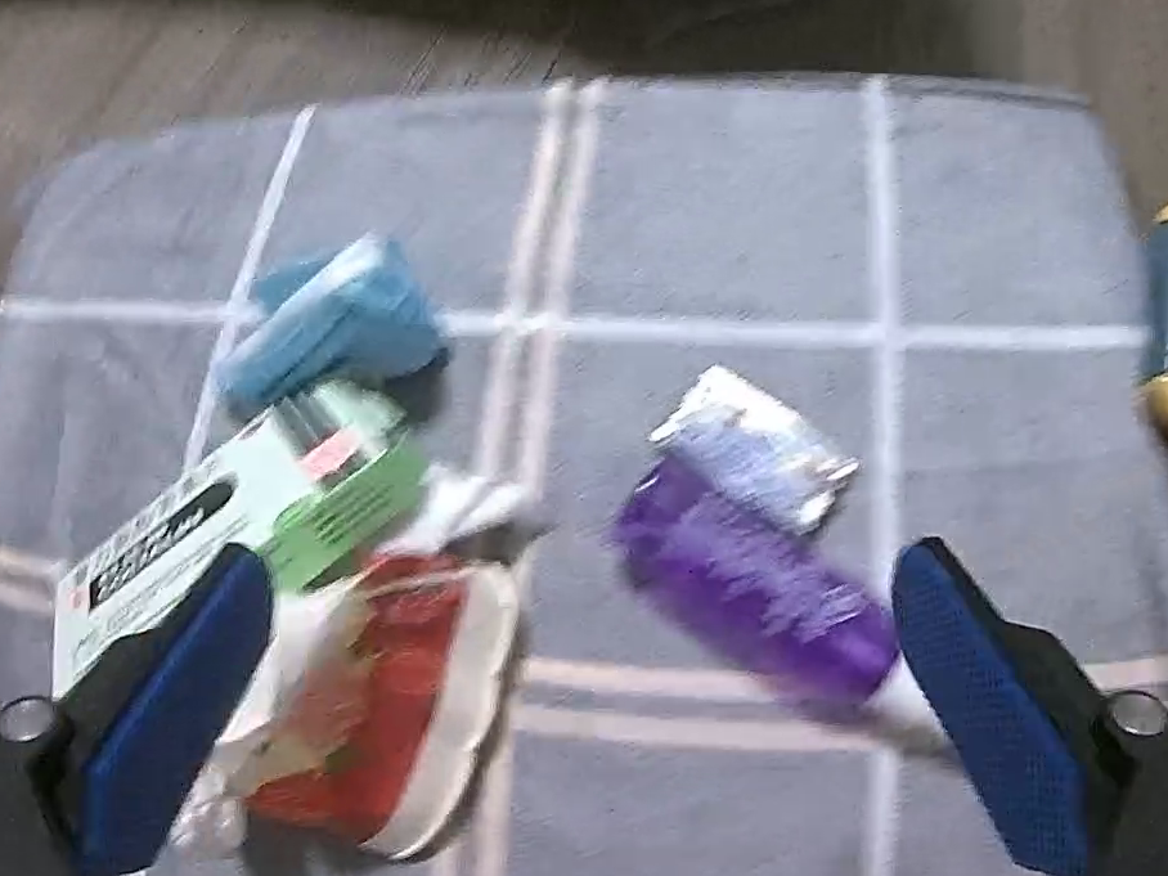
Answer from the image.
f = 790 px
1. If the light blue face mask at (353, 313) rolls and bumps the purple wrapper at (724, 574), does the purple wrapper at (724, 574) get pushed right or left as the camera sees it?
Right
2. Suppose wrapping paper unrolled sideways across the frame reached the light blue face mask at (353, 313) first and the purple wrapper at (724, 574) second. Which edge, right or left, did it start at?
Left
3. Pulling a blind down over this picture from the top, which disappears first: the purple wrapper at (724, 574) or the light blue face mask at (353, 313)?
The light blue face mask
